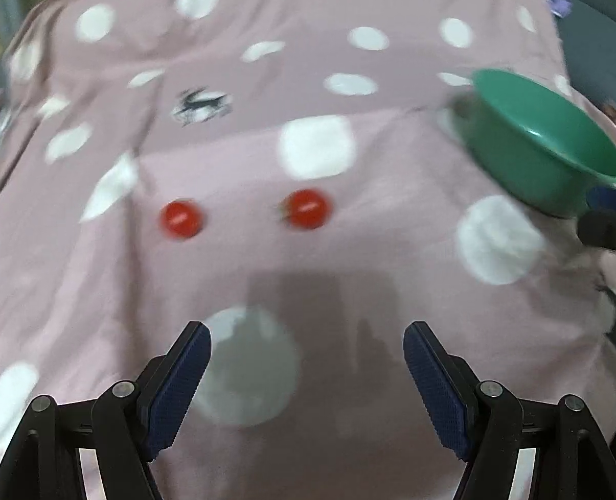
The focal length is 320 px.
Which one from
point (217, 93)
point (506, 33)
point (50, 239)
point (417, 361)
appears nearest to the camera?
point (417, 361)

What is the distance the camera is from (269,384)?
0.518 ft

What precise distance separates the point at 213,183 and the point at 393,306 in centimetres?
16.5

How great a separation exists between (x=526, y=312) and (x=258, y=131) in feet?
0.83

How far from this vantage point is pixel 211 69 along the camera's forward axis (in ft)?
1.34

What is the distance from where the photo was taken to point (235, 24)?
433 mm

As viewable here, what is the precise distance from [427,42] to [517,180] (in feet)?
1.38

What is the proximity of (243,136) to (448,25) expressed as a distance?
0.54 m

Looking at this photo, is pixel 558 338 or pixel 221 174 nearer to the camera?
pixel 558 338

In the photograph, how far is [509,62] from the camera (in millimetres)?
466

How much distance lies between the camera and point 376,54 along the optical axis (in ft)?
1.48

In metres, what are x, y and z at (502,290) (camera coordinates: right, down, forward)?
(0.135, 0.029, 0.188)

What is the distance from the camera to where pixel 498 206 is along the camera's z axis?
0.21 meters

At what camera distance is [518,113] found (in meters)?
0.32

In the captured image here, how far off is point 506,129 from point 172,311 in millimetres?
293

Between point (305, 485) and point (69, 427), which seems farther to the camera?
point (305, 485)

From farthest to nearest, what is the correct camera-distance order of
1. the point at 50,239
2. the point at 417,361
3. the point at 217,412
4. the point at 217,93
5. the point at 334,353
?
the point at 217,93 > the point at 50,239 > the point at 334,353 > the point at 217,412 > the point at 417,361

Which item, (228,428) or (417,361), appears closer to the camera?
(417,361)

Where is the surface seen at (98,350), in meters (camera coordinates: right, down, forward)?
(-0.107, 0.052, 0.130)

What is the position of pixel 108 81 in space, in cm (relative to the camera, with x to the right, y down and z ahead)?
(-33.8, -28.2, 39.7)

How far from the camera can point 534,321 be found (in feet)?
0.54

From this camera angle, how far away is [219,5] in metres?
0.41

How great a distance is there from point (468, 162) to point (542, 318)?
13.9cm
